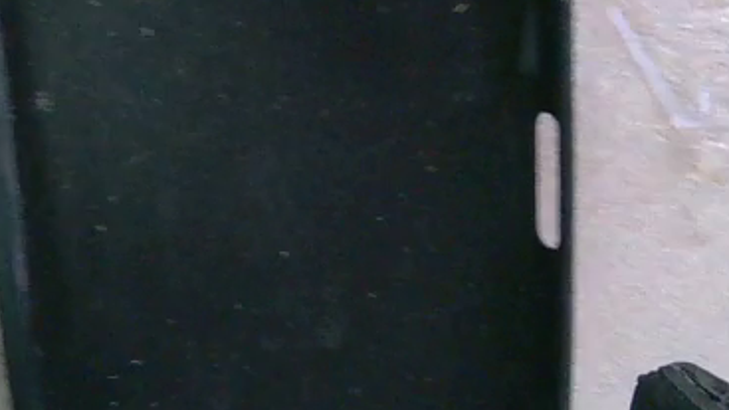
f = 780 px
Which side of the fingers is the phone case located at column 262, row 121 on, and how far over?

0.3 centimetres to the left.

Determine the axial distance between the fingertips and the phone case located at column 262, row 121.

2.1 centimetres.

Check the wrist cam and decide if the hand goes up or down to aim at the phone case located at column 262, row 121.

Up.

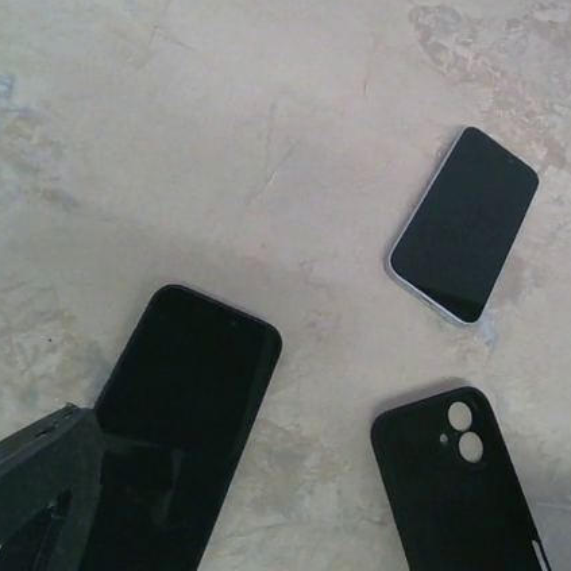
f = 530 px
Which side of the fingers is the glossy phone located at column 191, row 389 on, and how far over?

7.1 centimetres to the left.

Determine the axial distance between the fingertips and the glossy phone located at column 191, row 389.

12.8 centimetres.

